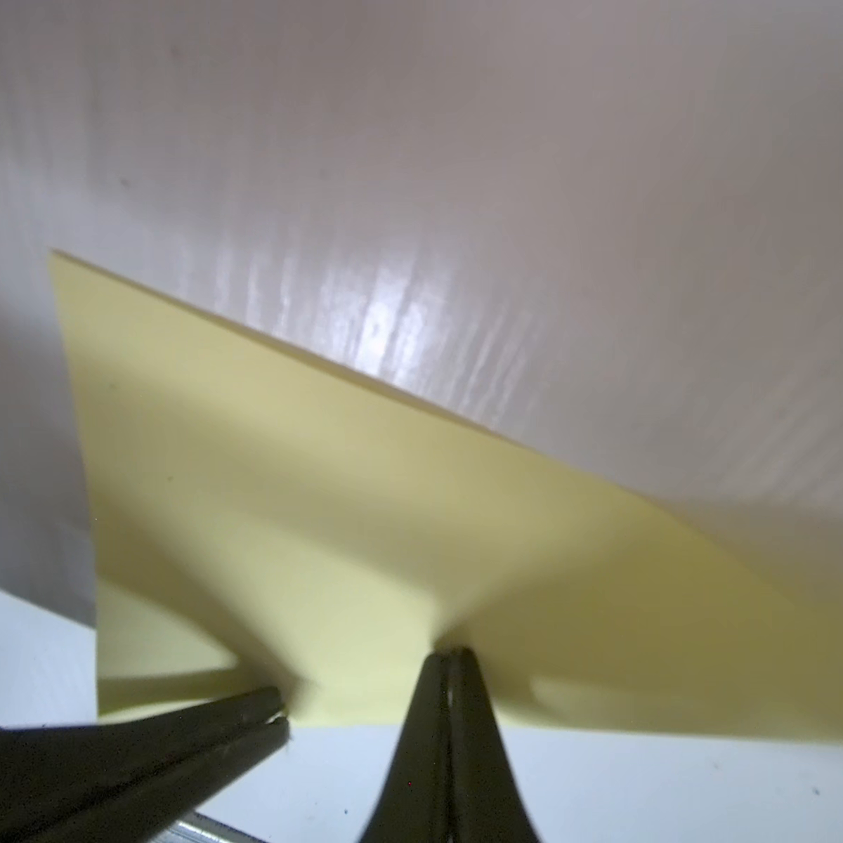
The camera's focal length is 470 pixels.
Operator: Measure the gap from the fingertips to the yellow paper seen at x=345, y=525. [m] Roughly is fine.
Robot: 0.04 m.
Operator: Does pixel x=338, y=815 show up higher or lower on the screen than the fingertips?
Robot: Lower.
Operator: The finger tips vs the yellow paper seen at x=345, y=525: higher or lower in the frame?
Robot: Lower.
